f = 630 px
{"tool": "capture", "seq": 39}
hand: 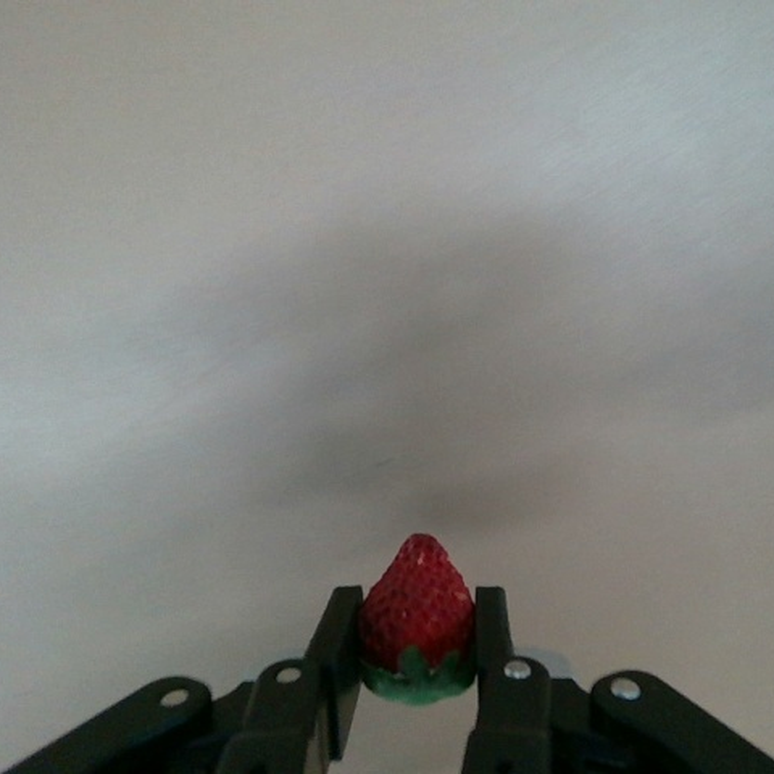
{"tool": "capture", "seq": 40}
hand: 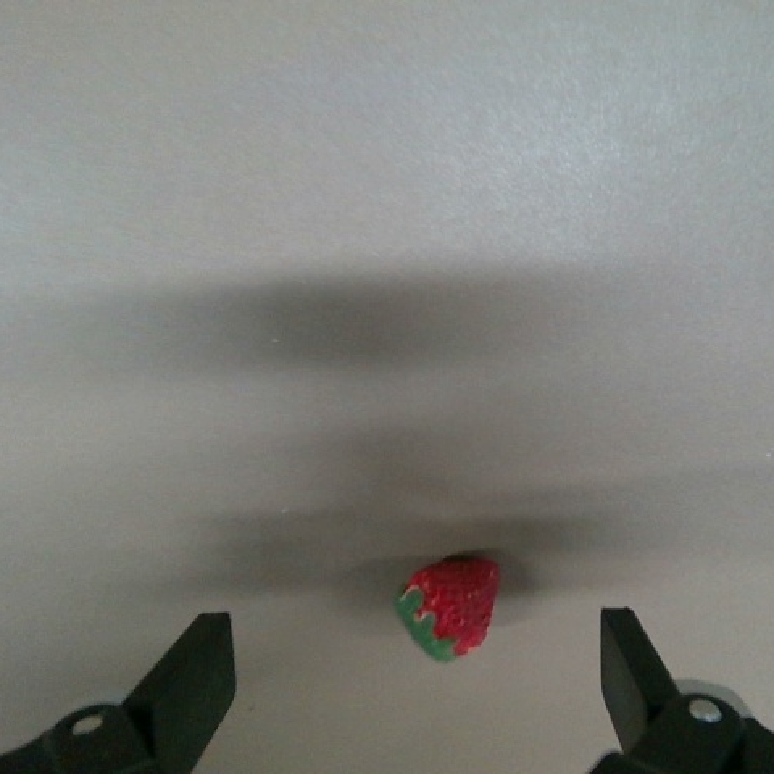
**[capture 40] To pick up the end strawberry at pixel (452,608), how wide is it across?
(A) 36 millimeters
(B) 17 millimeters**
(A)

